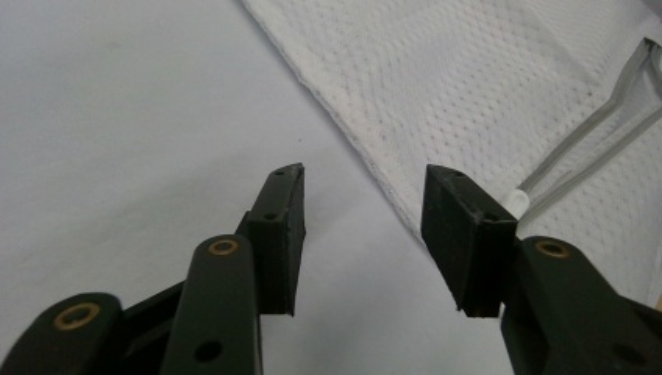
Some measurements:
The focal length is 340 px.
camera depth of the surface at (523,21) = 19.8 cm.
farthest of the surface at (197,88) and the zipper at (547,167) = The zipper at (547,167).
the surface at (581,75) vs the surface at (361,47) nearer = The surface at (361,47).
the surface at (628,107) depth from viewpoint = 21.3 cm.
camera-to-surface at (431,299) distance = 14.2 cm.
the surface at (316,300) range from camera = 12.7 cm.
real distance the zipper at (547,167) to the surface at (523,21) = 9.0 cm.
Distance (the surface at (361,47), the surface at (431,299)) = 12.0 cm.
